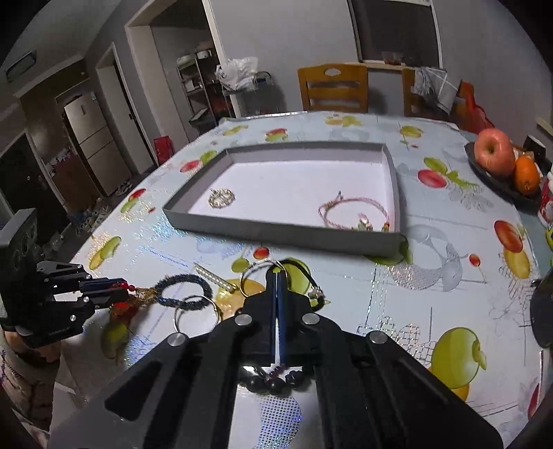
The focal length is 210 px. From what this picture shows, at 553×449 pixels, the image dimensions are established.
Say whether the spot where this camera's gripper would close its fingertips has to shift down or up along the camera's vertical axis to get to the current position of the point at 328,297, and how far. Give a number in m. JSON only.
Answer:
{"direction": "down", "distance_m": 0.025}

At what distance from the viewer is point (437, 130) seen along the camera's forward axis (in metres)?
0.38

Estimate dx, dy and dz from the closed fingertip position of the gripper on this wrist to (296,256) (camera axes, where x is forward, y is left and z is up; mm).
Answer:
(84, -22, 6)

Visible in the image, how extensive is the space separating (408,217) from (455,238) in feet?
0.22

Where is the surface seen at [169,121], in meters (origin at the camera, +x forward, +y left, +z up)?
(2.059, 1.222, 1.233)

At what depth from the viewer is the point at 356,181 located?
0.28 metres

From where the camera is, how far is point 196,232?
0.905ft

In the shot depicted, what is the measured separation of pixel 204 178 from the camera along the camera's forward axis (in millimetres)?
350

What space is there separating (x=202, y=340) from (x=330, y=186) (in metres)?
0.26

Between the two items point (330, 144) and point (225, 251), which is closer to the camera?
point (225, 251)

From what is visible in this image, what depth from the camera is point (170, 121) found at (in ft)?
6.77

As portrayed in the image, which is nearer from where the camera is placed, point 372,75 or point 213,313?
point 213,313

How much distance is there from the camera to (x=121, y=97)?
2.16m

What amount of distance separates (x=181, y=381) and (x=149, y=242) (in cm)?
28.3

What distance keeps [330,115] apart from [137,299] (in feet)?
2.04

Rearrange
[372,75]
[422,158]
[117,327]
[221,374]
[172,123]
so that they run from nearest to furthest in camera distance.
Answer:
[221,374] → [117,327] → [422,158] → [372,75] → [172,123]

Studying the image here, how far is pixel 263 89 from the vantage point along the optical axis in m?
1.26

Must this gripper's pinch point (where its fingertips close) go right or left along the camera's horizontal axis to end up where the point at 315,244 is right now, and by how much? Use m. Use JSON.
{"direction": "right", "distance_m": 0.039}

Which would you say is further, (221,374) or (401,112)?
(401,112)

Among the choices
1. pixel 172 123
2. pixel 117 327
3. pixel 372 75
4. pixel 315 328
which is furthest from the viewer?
pixel 172 123

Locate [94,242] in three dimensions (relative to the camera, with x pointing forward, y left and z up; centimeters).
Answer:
(33.0, 37.8, -3.4)

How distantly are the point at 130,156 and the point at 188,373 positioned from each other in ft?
11.89

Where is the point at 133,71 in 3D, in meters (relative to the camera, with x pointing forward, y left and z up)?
(1.464, 1.537, 1.696)

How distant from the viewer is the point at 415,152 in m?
0.32

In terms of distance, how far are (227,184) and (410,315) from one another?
32.2 cm

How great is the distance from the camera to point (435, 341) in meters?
0.12

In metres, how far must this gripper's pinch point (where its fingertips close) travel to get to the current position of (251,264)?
0.09
